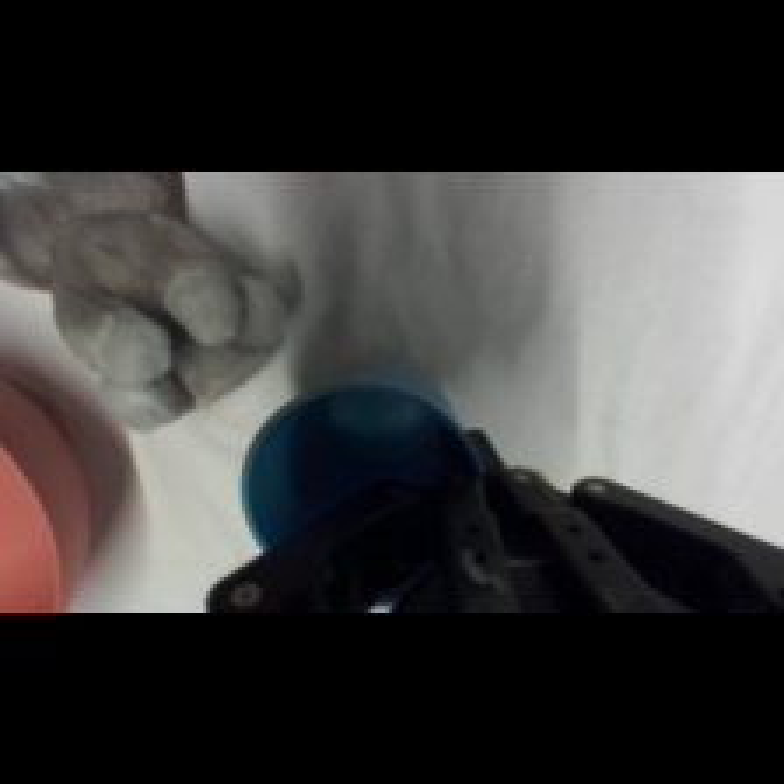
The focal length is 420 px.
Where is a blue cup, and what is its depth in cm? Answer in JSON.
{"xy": [386, 421], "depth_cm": 19.6}
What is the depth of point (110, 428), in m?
0.208
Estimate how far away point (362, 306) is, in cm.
20.3
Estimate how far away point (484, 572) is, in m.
0.078
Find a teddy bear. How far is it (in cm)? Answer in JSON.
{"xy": [166, 323], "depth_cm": 14.5}
